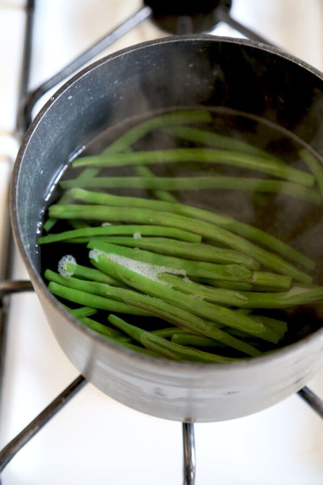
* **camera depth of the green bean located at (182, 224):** 39.9 cm
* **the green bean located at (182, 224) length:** 13.0 cm
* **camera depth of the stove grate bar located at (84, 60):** 43.8 cm
